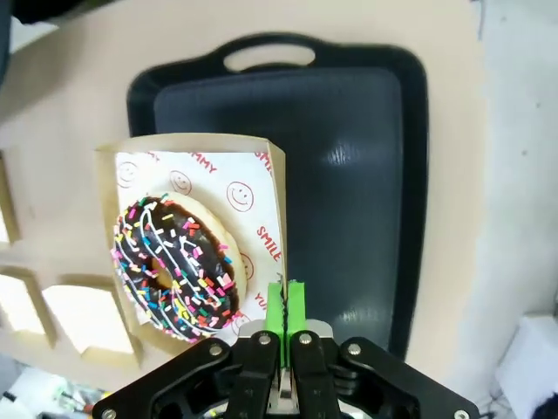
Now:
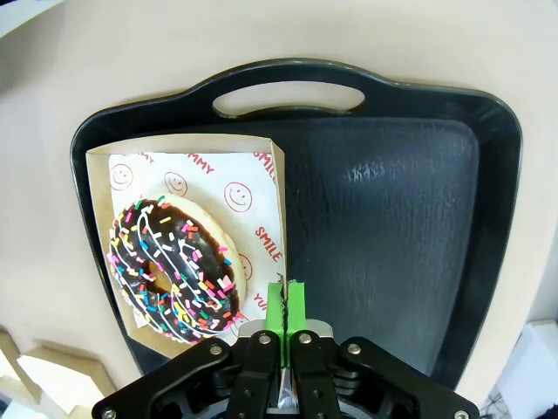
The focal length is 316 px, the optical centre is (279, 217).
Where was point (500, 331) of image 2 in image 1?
[453, 244]
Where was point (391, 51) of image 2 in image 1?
[336, 28]
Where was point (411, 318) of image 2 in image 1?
[369, 220]
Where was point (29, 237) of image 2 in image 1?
[72, 174]
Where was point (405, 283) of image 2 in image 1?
[360, 187]
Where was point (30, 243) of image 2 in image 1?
[73, 179]
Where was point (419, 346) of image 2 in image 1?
[381, 249]
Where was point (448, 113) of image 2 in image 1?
[375, 63]
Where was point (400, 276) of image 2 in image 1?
[355, 181]
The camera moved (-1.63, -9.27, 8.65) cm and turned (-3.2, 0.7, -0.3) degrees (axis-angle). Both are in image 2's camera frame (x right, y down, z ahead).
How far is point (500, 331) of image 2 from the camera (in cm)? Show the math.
Match in image 1: (453, 244)
Lens distortion: too large to triangulate
Depth by eye: about 23.0 cm
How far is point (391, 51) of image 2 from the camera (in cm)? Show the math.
Match in image 1: (336, 28)
Lens distortion: too large to triangulate
Depth by eye: about 16.4 cm
